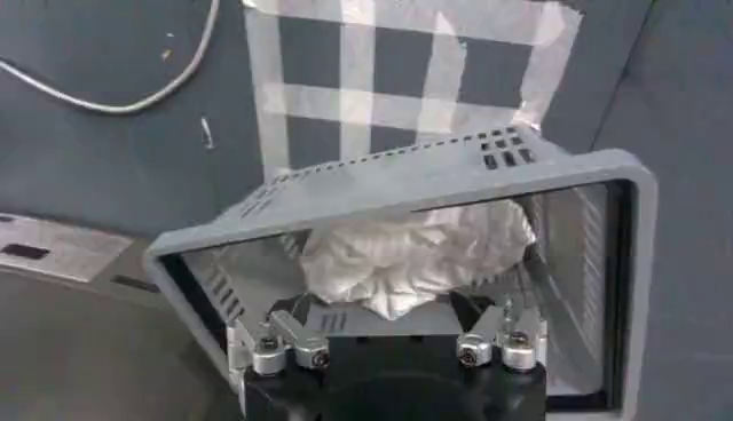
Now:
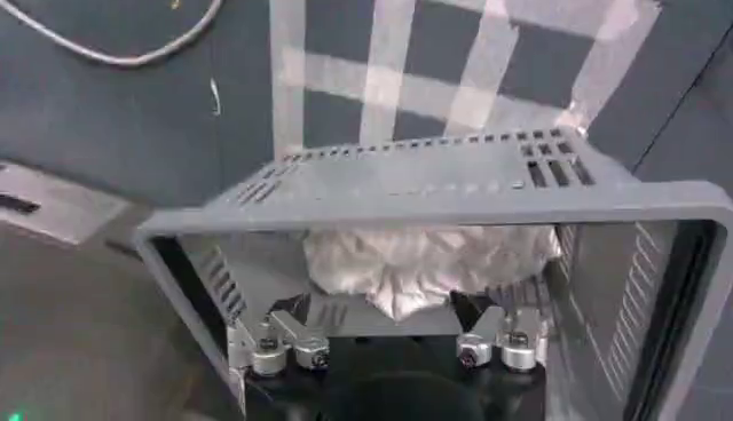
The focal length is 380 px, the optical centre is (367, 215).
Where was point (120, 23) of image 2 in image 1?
[116, 76]
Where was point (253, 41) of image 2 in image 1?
[237, 79]
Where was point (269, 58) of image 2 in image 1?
[252, 93]
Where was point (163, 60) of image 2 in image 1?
[157, 104]
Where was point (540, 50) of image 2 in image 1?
[488, 61]
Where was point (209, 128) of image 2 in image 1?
[202, 162]
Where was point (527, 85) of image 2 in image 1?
[481, 91]
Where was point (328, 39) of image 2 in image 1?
[303, 70]
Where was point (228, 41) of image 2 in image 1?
[214, 82]
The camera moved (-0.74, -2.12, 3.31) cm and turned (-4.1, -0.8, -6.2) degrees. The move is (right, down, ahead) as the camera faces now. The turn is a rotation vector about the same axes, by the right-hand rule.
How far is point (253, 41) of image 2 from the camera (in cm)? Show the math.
Match in image 1: (237, 79)
Lens distortion: small
Corrected for the turn = (237, 79) rotated by (4.1, 0.8, 6.2) degrees = (256, 35)
Disparity in y = 35 - 41 = -6 px, too small to triangulate
Depth ≈ 35.4 cm
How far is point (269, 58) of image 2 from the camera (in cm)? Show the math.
Match in image 1: (252, 93)
Lens distortion: small
Corrected for the turn = (252, 93) rotated by (4.1, 0.8, 6.2) degrees = (270, 51)
Disparity in y = 51 - 58 = -7 px, too small to triangulate
Depth ≈ 36.0 cm
